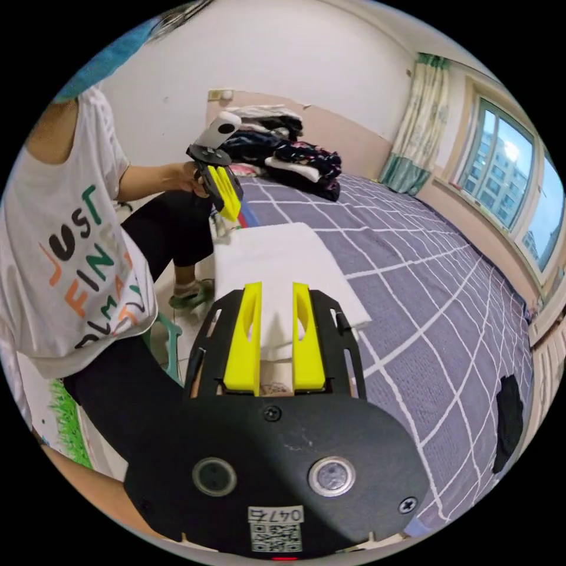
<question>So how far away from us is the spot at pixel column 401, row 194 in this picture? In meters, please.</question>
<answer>1.84 m</answer>
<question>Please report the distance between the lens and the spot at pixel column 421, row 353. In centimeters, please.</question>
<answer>33 cm</answer>
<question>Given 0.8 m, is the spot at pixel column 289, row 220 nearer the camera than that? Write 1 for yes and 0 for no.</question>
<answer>1</answer>
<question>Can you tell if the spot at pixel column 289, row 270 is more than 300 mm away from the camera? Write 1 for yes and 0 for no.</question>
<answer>1</answer>
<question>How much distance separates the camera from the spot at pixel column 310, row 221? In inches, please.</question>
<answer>25 in</answer>
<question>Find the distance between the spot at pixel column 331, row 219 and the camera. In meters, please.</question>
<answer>0.69 m</answer>
